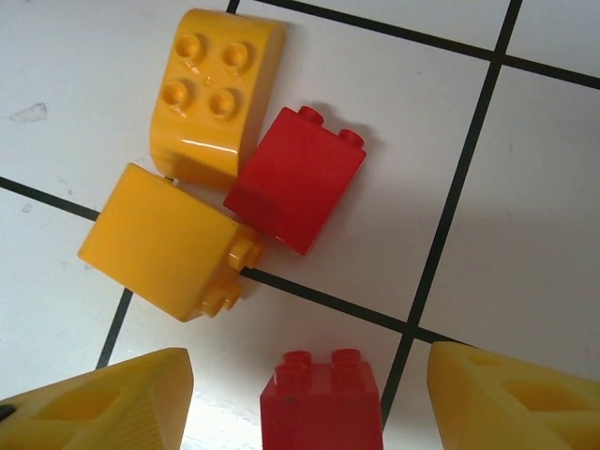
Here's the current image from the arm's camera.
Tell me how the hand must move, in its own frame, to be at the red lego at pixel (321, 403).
0.4 cm to the right / 1.1 cm down / 0.2 cm back.
